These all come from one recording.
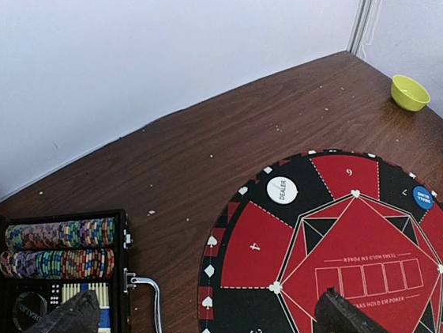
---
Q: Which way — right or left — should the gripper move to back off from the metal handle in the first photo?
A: right
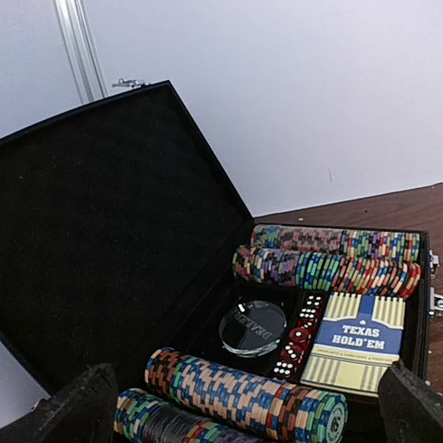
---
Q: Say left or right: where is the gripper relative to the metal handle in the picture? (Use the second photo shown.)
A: left
